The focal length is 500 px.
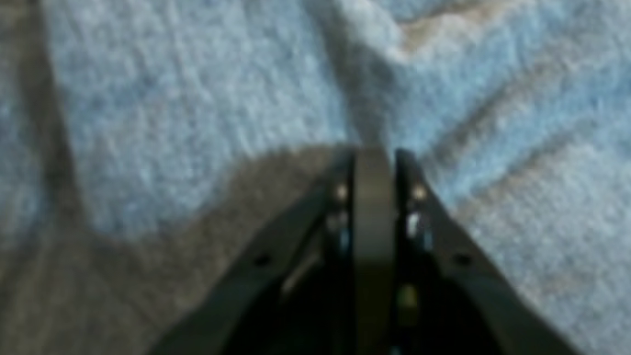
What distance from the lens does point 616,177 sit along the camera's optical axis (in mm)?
125

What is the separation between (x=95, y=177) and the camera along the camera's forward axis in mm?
116

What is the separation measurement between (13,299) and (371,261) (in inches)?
3.10

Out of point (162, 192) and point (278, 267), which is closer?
point (278, 267)

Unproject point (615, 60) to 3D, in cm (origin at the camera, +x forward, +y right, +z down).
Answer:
(12.6, 7.9, -3.1)

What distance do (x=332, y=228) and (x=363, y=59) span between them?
0.149 feet

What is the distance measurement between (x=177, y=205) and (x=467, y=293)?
6.9 cm

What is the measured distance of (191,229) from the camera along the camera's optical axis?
0.117 m

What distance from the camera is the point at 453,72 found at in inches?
4.75

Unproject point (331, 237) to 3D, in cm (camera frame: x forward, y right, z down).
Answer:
(9.2, 0.3, 1.1)

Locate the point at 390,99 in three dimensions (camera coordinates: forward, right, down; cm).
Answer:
(11.9, 1.8, -1.8)

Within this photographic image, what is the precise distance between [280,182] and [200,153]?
1.9cm

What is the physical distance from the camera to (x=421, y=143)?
122 mm

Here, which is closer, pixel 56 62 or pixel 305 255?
pixel 305 255

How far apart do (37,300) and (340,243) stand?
69 millimetres

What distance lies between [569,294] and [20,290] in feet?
0.415

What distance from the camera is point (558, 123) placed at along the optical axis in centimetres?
12.4

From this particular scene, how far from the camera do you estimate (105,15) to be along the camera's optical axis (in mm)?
120

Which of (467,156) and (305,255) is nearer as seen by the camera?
(305,255)

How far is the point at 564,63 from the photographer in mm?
127

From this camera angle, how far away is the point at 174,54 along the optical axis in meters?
0.120
